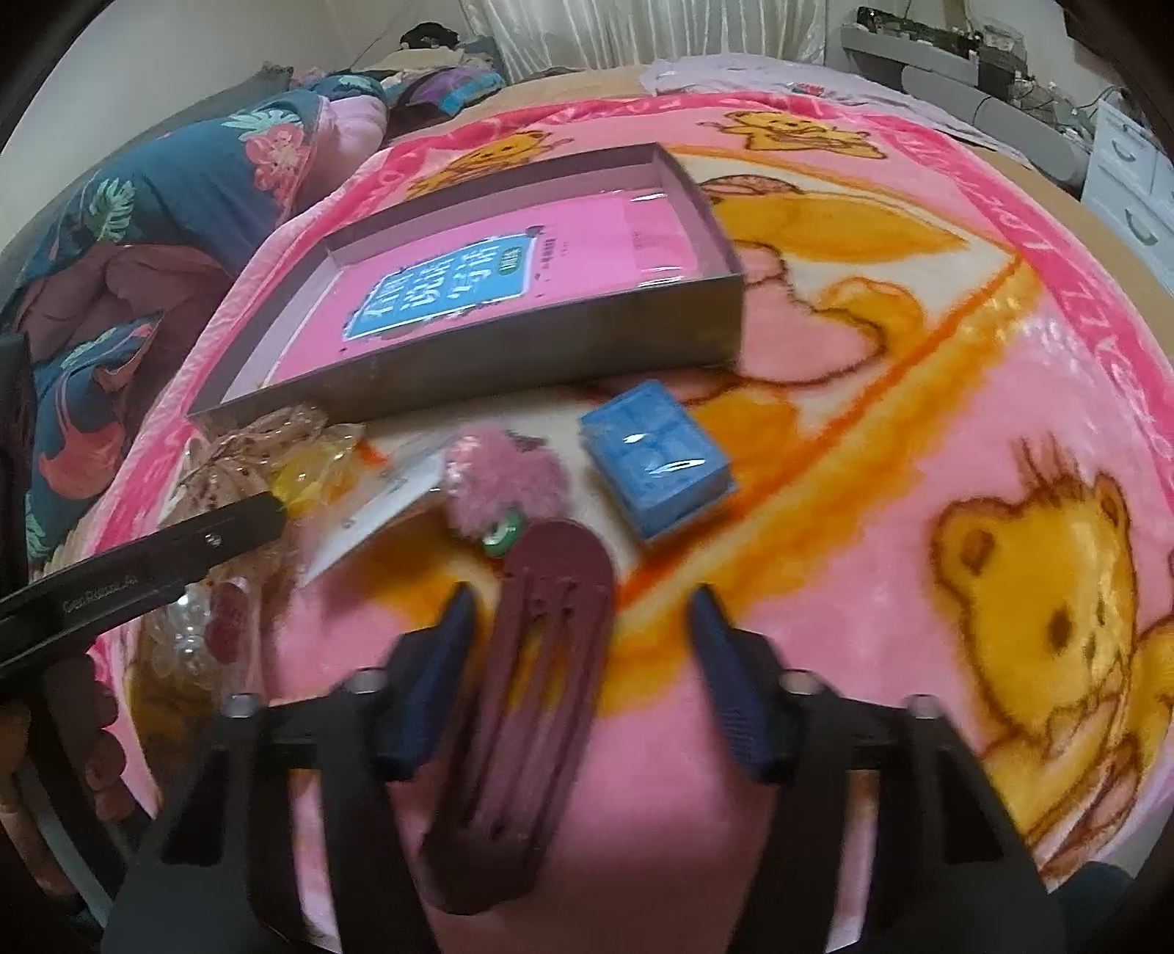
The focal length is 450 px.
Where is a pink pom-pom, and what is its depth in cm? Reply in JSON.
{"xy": [500, 478], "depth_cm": 12.4}
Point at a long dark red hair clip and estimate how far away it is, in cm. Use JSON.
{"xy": [536, 698], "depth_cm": 10.3}
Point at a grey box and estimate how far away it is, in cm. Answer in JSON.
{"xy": [514, 353], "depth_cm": 16.6}
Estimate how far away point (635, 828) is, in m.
0.089
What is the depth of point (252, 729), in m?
0.056
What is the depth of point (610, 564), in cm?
11.2
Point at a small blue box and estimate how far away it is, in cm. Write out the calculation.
Location: (657, 459)
Opposite edges: (607, 487), (704, 431)
Apparent size = √((704 - 607)² + (487 - 431)²) = 112 px
True size ≈ 3.2 cm
Distance = focal length · true size / apparent size = 450 · 3.2 / 112 = 12.9 cm
